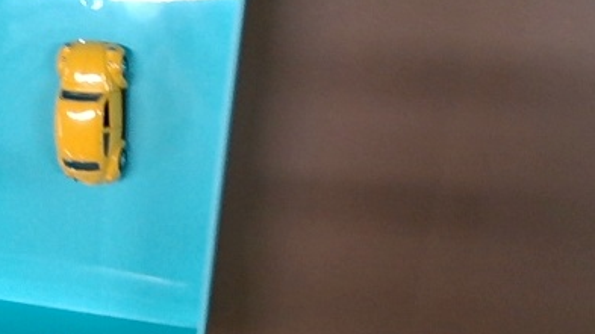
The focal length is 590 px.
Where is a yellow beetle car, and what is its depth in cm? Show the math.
Position in the image: (91, 129)
Opposite edges: (89, 183), (91, 41)
Apparent size = sqrt((91 - 89)^2 + (183 - 41)^2) = 142 px
Actual size ≈ 10.3 cm
Depth = focal length * actual size / apparent size = 590 * 10.3 / 142 = 42.8 cm
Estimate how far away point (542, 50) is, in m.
0.420
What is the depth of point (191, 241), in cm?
46.4
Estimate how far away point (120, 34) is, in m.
0.430
